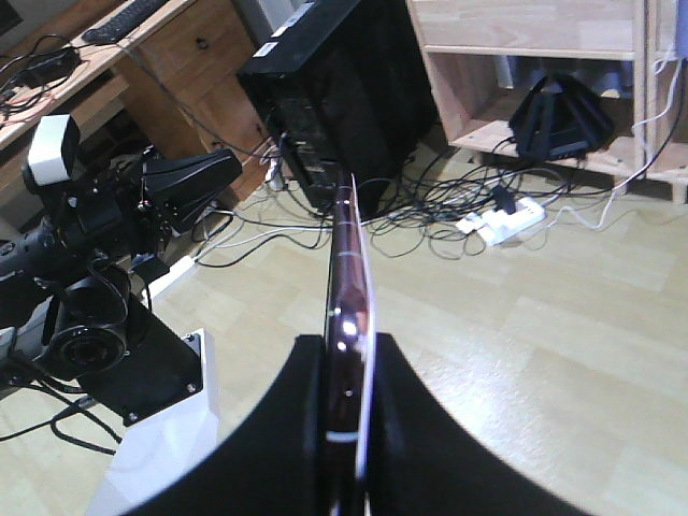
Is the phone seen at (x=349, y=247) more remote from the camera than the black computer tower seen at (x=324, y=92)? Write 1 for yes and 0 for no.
0
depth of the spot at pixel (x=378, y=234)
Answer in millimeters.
1865 millimeters
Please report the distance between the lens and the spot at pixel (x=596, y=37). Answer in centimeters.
117.0 centimeters
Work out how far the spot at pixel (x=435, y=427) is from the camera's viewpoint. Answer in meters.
0.084 meters
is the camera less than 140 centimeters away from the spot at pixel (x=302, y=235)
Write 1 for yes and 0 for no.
0
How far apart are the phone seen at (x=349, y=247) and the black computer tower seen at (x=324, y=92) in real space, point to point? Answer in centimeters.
157.6 centimeters
